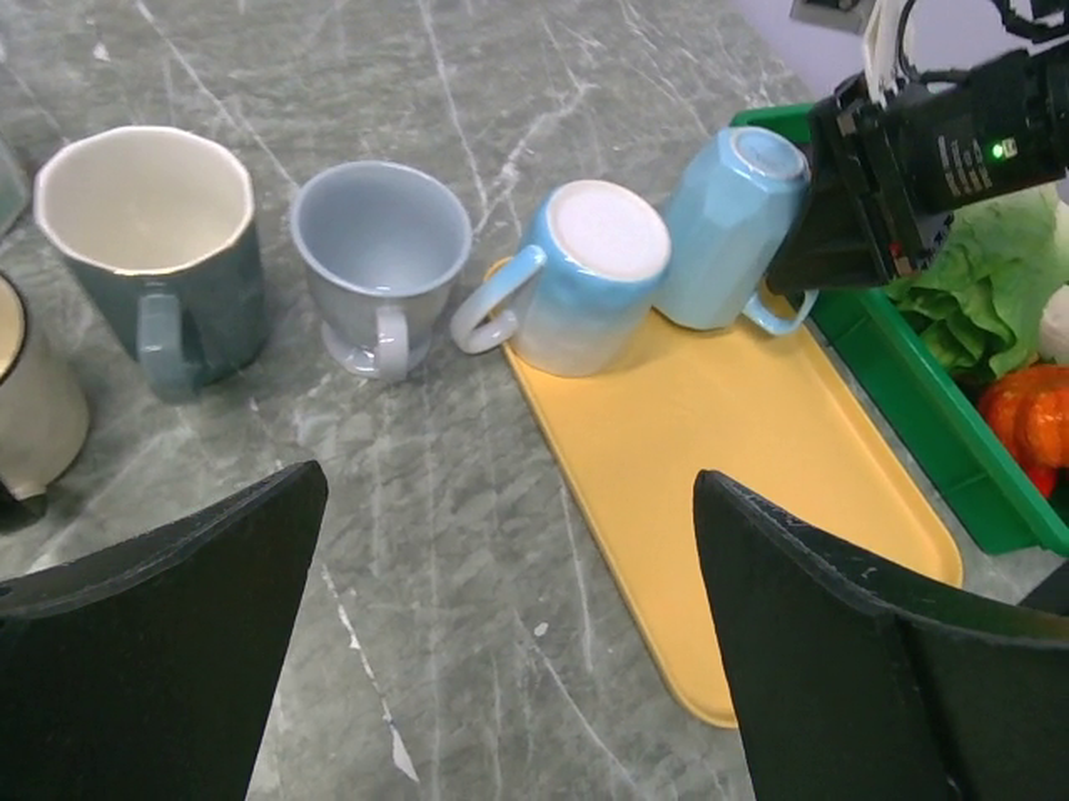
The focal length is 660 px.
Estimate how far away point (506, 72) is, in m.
0.547
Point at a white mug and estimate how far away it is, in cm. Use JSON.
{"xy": [42, 399], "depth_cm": 27.3}
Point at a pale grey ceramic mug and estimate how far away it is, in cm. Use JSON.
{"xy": [379, 232], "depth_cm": 35.1}
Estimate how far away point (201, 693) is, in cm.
9.7
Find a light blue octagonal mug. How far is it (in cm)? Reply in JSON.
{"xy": [732, 207], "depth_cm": 37.1}
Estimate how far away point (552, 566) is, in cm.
35.3
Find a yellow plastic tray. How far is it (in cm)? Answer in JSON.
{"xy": [747, 404], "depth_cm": 43.6}
